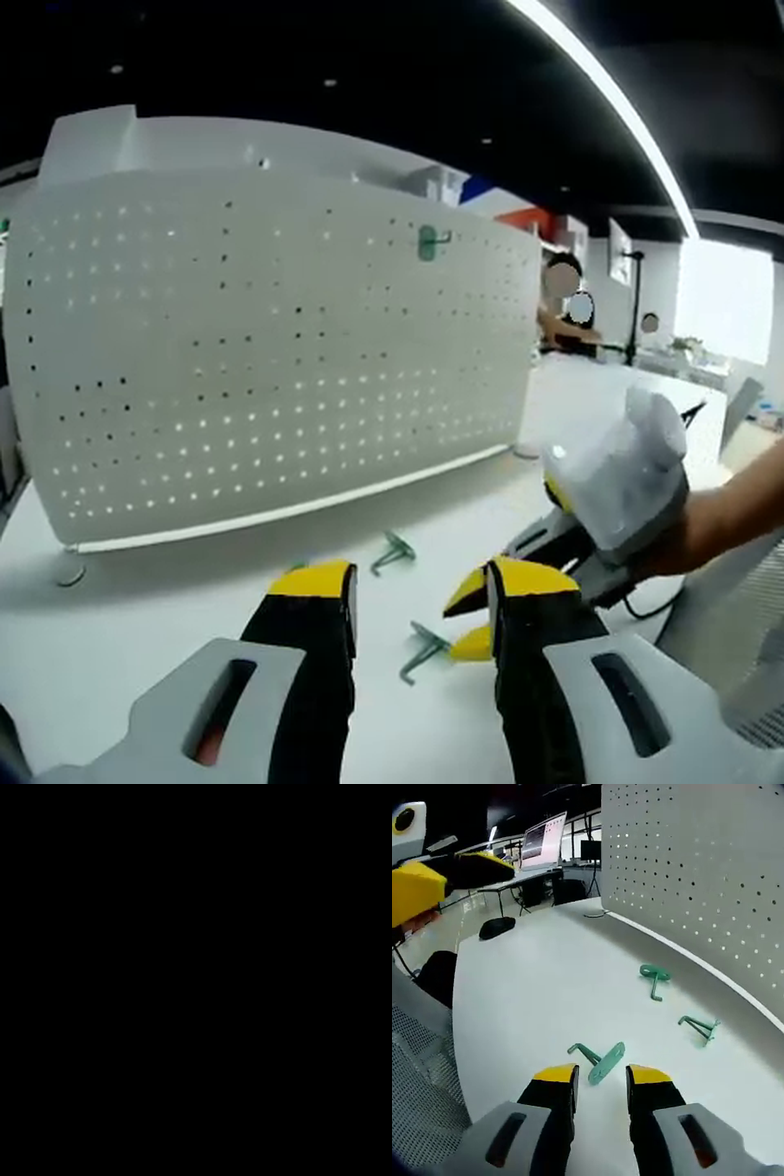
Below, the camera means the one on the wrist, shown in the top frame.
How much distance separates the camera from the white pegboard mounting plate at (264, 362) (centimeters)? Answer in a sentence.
Looking through the camera, the white pegboard mounting plate at (264, 362) is about 32.6 cm away.
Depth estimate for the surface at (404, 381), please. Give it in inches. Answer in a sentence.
The camera sees the surface at (404, 381) at a depth of 16.8 in.
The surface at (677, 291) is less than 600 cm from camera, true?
Yes.
